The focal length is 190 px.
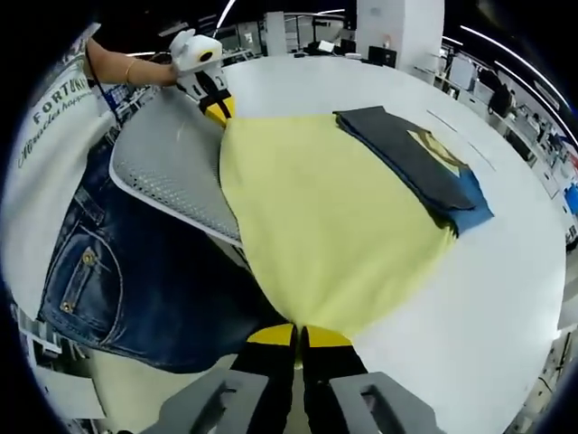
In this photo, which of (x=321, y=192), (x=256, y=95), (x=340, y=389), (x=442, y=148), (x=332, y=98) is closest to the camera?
(x=340, y=389)

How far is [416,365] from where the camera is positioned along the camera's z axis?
12.7 centimetres

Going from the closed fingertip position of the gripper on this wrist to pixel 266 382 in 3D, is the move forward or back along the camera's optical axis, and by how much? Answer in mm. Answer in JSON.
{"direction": "back", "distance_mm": 75}

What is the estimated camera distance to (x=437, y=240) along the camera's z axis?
0.599 feet

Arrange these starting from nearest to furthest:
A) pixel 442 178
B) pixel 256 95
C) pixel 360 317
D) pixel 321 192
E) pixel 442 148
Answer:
pixel 360 317
pixel 321 192
pixel 442 178
pixel 442 148
pixel 256 95

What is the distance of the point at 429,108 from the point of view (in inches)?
16.38

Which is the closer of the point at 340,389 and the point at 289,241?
the point at 340,389

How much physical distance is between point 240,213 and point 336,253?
9.9cm

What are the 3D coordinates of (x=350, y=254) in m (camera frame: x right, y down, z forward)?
(0.049, 0.019, 0.168)

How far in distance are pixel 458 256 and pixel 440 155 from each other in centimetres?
21.5

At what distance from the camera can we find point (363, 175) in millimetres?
233

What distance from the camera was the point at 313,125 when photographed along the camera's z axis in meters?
0.29

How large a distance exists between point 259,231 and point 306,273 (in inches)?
2.27

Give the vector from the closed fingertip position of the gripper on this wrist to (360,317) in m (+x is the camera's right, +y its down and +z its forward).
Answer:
(0.041, 0.013, 0.011)

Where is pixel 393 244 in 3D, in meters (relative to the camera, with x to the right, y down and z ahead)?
(0.102, 0.012, 0.183)

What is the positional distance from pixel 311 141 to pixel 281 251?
190 mm

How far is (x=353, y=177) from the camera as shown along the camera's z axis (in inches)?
9.07

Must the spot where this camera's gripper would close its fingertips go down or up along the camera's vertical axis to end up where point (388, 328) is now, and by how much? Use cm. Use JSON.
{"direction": "down", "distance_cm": 3.6}

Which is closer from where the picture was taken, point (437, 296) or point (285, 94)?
point (437, 296)

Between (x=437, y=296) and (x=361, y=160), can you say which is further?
(x=361, y=160)

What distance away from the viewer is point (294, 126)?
0.934 ft

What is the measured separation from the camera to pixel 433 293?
162 millimetres

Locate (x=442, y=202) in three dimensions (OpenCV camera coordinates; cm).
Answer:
(20.2, -4.4, 20.4)

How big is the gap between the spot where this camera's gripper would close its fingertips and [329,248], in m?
0.06

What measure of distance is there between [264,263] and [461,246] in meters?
0.25

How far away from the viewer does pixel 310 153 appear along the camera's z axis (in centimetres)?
25.0

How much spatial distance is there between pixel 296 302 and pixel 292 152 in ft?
0.65
